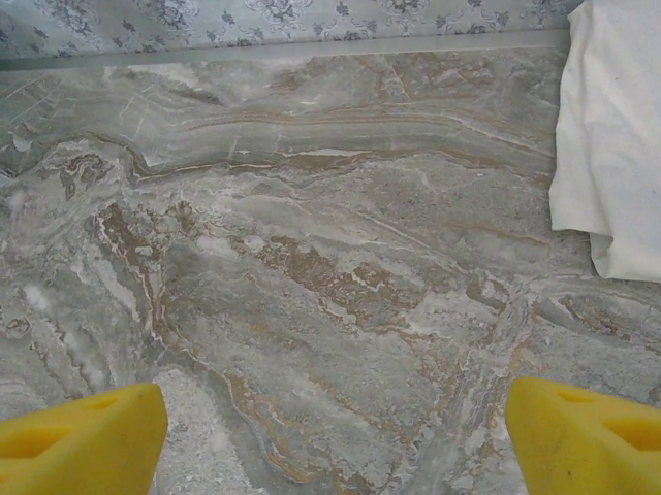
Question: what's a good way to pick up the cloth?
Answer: pinch a folded edge and lift gently

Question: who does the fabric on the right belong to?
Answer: the photo doesn't show who owns it, so i can't tell.

Question: To reach the white t-shirt seen at (615, 134), how far do I go left or right, up or down, forward or back? Give it in centimeters. Format: JSON Use signs: + is left and down and forward.
Answer: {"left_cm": -18.7, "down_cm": -2.7, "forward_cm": 20.1}

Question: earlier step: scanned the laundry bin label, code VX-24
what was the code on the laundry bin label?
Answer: it was VX-24

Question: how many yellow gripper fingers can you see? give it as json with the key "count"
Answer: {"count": 2}

